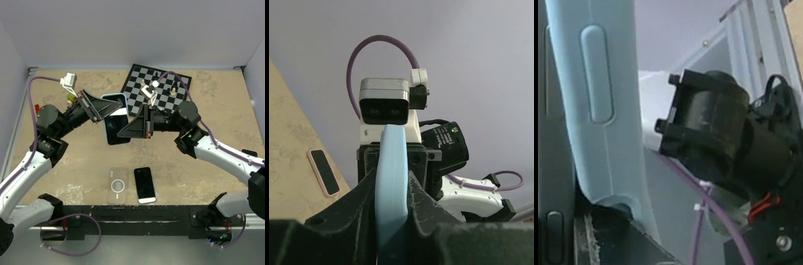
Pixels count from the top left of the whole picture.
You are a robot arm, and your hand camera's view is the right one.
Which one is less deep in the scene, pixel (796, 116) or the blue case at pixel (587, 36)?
The closer one is the blue case at pixel (587, 36).
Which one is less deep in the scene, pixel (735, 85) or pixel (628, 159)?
The closer one is pixel (628, 159).
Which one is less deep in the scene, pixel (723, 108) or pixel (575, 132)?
The closer one is pixel (575, 132).
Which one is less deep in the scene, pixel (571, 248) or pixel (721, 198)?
The closer one is pixel (571, 248).
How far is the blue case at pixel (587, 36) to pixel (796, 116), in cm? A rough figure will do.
That's roughly 52 cm.
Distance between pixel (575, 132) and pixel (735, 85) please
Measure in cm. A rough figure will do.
41 cm or so.
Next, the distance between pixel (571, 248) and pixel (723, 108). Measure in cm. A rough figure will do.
About 40 cm.
